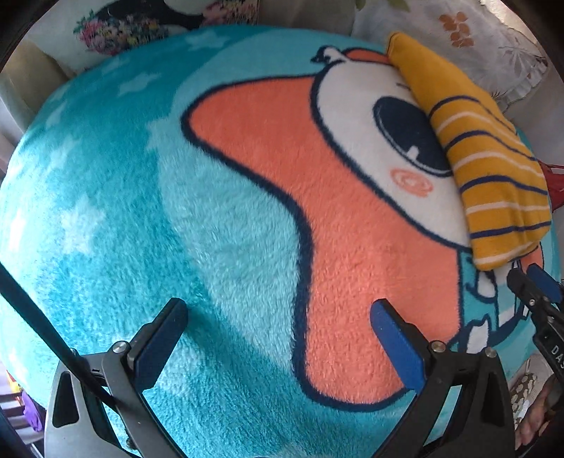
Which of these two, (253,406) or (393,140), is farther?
(393,140)

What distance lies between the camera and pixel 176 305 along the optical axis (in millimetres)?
96

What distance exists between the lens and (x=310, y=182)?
0.429 feet

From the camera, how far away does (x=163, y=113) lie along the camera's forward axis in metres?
0.14

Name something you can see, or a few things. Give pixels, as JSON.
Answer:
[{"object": "cloth", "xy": [486, 169]}]

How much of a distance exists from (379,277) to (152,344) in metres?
0.12

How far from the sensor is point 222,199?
12.5 cm

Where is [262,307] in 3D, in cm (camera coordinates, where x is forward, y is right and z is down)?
(11.0, -0.9, 3.7)

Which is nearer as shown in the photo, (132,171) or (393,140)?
(132,171)

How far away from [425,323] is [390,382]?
0.147 ft

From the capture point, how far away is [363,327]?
0.11 meters

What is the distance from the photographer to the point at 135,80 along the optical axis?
153 millimetres

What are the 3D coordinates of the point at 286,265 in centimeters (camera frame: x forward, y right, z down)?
(11.7, 0.4, 1.5)

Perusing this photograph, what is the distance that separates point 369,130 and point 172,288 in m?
0.18

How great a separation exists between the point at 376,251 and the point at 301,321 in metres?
0.06

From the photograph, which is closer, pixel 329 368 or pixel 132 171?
pixel 329 368

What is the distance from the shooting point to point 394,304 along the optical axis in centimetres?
11.4

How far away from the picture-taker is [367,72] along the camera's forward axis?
0.17 m
